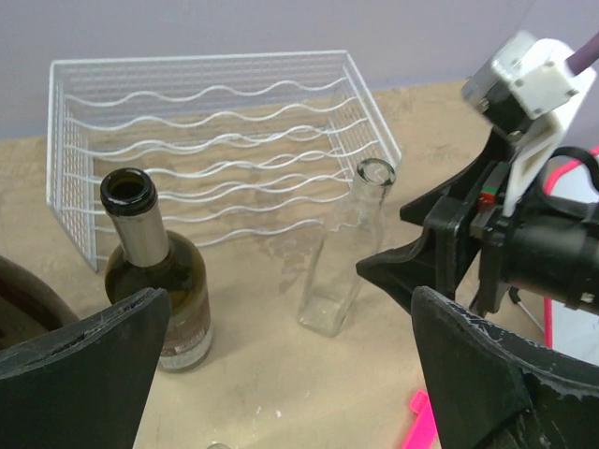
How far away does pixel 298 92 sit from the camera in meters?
0.57

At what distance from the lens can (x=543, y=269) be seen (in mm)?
209

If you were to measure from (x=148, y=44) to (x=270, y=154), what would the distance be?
223 mm

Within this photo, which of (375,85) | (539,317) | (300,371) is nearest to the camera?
(300,371)

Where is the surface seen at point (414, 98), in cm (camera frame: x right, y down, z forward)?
(22.0, -24.1, 76.5)

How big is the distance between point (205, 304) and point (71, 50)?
0.40m

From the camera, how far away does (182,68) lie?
50.5cm

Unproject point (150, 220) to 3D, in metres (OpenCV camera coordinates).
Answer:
(-0.086, -0.002, 0.233)

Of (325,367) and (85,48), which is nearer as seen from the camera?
(325,367)

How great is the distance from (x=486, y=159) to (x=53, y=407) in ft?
0.82

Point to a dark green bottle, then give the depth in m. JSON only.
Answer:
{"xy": [155, 271], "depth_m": 0.274}

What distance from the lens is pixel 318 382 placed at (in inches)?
18.00

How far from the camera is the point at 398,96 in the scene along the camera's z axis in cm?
76.0

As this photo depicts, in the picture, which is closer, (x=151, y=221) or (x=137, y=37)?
(x=151, y=221)

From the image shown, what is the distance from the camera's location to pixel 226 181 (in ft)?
1.94

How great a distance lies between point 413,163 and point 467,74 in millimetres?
309

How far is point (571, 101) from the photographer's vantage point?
176 mm

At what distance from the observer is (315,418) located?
43.6 centimetres
